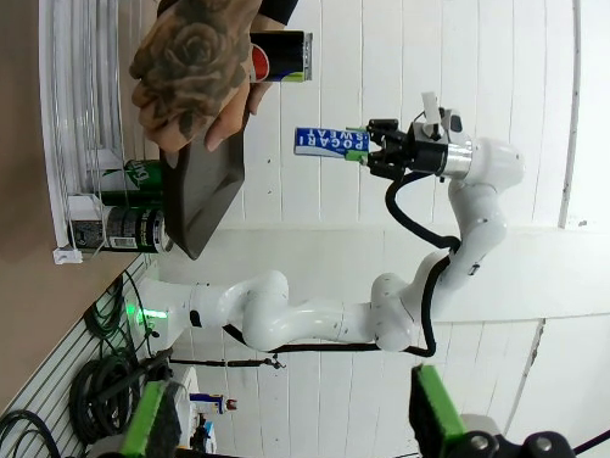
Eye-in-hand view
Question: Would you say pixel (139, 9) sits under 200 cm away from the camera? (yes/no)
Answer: Yes

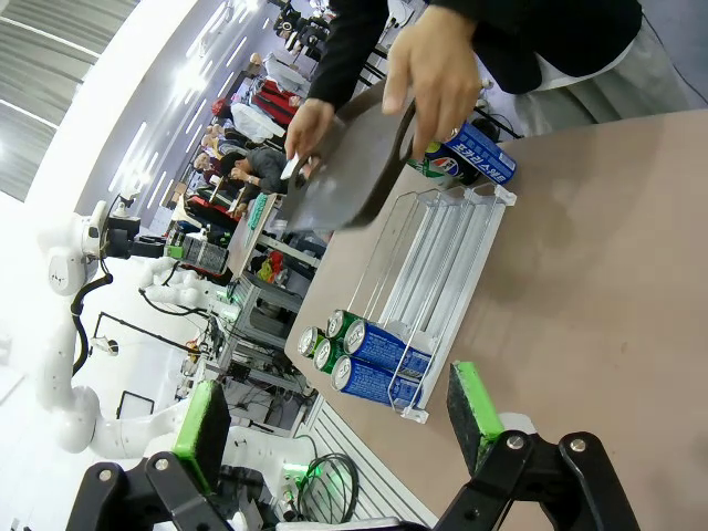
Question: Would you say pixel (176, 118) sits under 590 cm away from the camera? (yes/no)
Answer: Yes

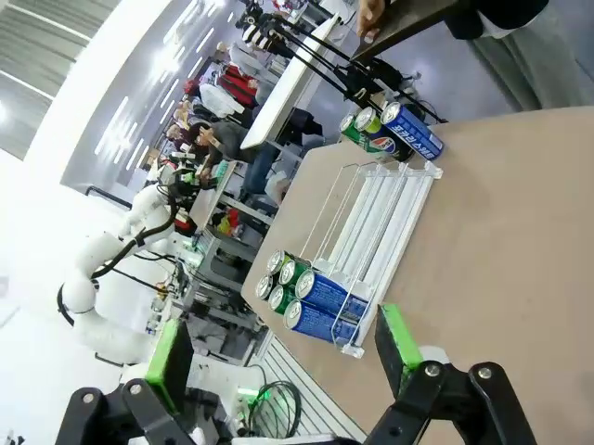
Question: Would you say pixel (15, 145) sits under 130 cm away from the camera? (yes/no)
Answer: No

